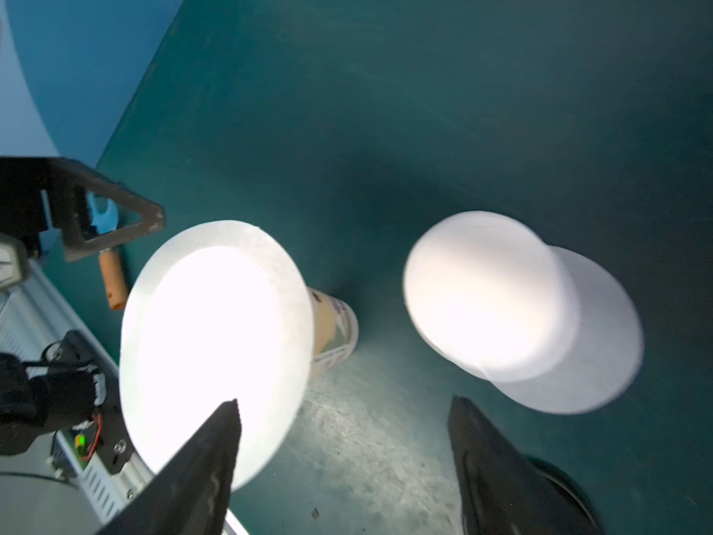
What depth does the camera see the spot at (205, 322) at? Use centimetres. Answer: approximately 15.4 centimetres
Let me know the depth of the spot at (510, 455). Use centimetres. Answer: approximately 7.5 centimetres
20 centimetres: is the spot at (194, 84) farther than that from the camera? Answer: yes
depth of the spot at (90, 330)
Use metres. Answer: approximately 0.420 metres
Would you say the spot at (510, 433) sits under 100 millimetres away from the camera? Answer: no
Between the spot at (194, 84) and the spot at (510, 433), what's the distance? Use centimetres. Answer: approximately 58.6 centimetres
